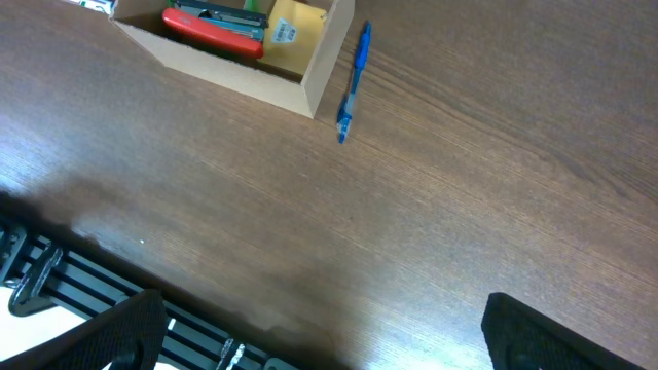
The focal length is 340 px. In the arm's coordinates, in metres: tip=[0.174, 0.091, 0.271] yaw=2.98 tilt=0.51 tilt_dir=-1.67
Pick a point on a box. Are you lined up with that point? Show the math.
Box: pixel (291, 91)
Spot straight below the gripper: (335, 235)
Gap right in the picture ≈ -0.042 m
Gap up in the picture ≈ 0.139 m
Picture right, in the arm's axes = (cos(yaw), sin(yaw)) = (cos(2.98), sin(2.98)) = (-0.987, 0.161)
Picture up, in the arm's axes = (-sin(yaw), cos(yaw)) = (-0.161, -0.987)
Move = gap right · picture right + gap up · picture up = -0.042 · (-0.987, 0.161) + 0.139 · (-0.161, -0.987) = (0.019, -0.144) m
Target = tip + move = (0.174, 0.091) + (0.019, -0.144) = (0.193, -0.053) m
Length of the move = √(0.019² + (-0.144)²) = 0.145 m
Lined up (within 0.02 m)? 0.145 ≥ 0.02, so no
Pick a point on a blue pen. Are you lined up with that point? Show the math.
Blue pen: pixel (364, 42)
Spot straight below the gripper: (335, 235)
Gap right in the picture ≈ 0.032 m
Gap up in the picture ≈ 0.221 m
Picture right, in the arm's axes = (cos(yaw), sin(yaw)) = (cos(2.98), sin(2.98)) = (-0.987, 0.161)
Picture up, in the arm's axes = (-sin(yaw), cos(yaw)) = (-0.161, -0.987)
Move = gap right · picture right + gap up · picture up = 0.032 · (-0.987, 0.161) + 0.221 · (-0.161, -0.987) = (-0.067, -0.213) m
Target = tip + move = (0.174, 0.091) + (-0.067, -0.213) = (0.107, -0.122) m
Length of the move = √((-0.067)² + (-0.213)²) = 0.223 m
Lined up (within 0.02 m)? 0.223 ≥ 0.02, so no
